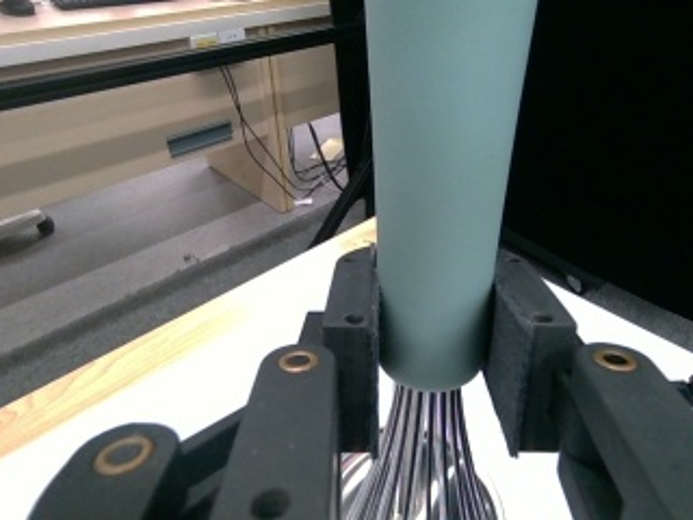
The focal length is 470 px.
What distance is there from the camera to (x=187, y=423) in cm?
40.9

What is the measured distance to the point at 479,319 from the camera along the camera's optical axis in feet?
0.299

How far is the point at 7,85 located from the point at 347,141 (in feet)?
2.891

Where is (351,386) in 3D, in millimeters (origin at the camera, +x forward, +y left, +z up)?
(78, -1, -21)

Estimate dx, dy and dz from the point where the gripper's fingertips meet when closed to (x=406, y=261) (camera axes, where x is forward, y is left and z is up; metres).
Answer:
(-0.027, 0.007, 0.007)

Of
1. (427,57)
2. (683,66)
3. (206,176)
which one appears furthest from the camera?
(206,176)

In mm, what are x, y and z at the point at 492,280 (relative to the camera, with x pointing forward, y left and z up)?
(91, -29, -4)

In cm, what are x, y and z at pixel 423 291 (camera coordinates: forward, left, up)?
(8.6, -1.4, -0.6)

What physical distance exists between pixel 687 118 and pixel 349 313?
2.842ft

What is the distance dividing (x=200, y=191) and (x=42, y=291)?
713mm

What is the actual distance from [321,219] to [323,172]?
32.1cm

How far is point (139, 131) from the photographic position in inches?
55.40

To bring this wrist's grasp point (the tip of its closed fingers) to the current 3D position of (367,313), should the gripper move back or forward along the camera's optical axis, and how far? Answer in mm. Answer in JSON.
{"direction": "back", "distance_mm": 33}

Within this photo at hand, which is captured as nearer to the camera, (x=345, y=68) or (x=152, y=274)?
(x=345, y=68)

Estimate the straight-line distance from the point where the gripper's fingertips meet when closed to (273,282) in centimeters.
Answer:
48.2

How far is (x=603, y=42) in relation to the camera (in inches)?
29.43

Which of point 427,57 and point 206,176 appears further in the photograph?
point 206,176

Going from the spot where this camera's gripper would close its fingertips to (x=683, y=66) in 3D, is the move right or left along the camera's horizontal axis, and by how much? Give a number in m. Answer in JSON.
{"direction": "right", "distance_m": 0.500}

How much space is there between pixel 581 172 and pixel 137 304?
1.297m

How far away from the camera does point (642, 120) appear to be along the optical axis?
75.9 centimetres

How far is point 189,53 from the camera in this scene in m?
1.070

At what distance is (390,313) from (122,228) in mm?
1943

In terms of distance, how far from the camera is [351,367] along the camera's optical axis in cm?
7.7

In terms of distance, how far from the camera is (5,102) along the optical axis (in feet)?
2.927

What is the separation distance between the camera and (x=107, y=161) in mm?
1387

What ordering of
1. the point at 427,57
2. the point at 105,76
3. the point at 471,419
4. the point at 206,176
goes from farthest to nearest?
the point at 206,176 > the point at 105,76 > the point at 471,419 > the point at 427,57

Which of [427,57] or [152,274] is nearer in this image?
[427,57]
